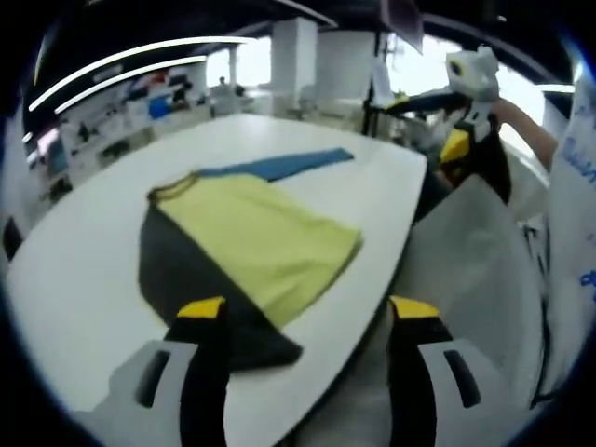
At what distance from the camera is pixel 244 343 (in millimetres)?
159

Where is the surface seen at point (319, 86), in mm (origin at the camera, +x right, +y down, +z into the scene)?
(377, -3422, 4343)

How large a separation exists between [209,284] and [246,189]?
238mm

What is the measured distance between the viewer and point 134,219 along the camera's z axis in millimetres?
320

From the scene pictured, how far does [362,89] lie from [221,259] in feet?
16.539

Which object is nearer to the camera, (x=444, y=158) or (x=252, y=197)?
(x=444, y=158)

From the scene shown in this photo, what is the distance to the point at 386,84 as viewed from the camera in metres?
0.846

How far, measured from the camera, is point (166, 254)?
0.782 ft

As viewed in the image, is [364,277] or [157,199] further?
[157,199]

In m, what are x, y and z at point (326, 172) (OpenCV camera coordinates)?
(0.053, -0.113, 0.490)

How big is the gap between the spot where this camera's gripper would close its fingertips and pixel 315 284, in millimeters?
121

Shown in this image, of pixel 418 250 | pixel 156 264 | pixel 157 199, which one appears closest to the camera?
pixel 156 264

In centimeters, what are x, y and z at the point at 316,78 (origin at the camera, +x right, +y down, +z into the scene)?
(27.3, -352.7, 414.2)

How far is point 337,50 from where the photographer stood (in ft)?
11.619

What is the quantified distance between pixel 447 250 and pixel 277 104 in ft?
14.081

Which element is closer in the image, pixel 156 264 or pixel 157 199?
pixel 156 264

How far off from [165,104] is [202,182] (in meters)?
2.266

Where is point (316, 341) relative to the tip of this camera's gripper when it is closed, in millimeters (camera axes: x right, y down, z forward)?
(14, 85, 63)

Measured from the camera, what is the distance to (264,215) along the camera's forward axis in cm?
34.1

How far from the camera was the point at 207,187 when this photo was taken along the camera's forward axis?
41.1 centimetres

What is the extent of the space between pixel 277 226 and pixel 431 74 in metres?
4.136

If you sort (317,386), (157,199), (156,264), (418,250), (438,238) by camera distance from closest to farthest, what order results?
(317,386)
(156,264)
(438,238)
(418,250)
(157,199)

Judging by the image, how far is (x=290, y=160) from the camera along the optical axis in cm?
53.4

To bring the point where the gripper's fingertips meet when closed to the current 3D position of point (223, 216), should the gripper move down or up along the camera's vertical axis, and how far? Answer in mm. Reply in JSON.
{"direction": "up", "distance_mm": 53}

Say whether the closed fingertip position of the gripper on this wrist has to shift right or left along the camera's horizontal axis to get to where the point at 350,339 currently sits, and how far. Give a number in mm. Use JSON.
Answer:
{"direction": "right", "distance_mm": 53}

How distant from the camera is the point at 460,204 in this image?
25.0cm

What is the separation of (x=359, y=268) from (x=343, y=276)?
2.8 cm
